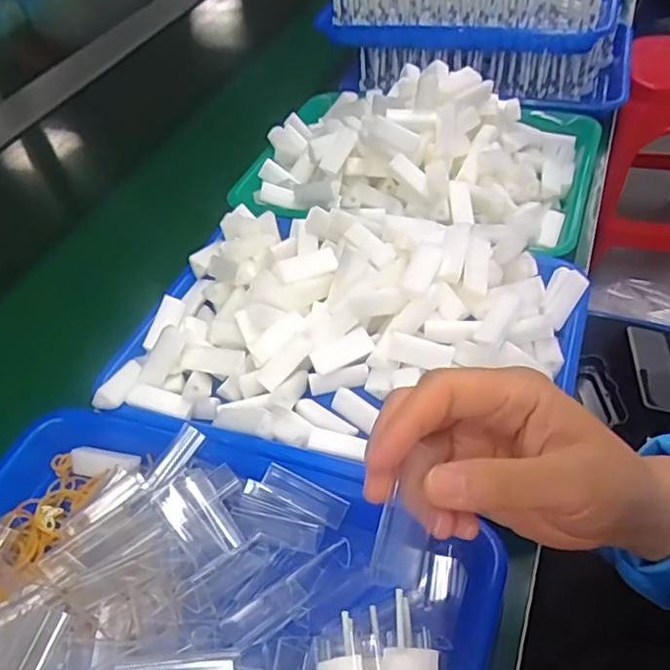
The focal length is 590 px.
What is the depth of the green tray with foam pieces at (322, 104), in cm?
56.8
